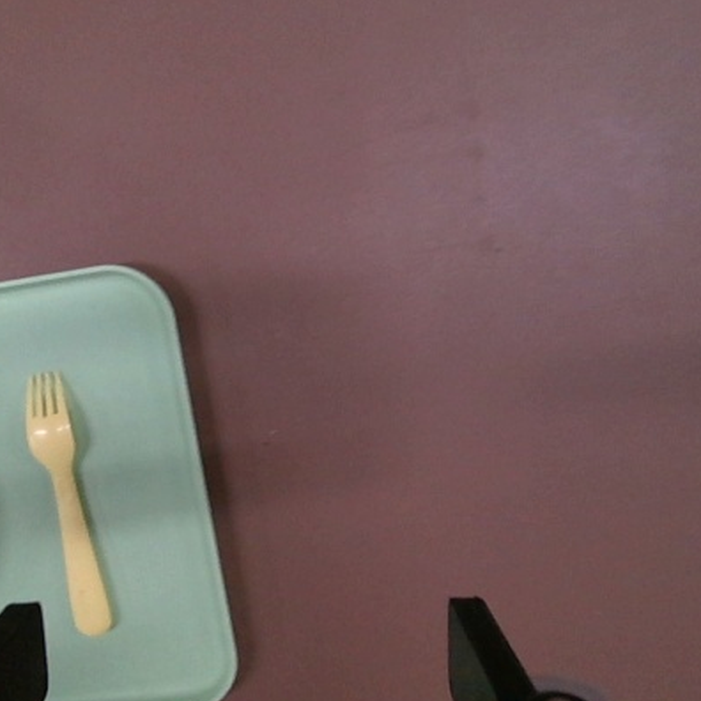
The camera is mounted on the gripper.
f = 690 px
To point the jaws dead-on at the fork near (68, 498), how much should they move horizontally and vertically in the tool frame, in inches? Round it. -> 5 in left / 2 in down
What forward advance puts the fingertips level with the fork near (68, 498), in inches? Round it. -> Approx. 9 in
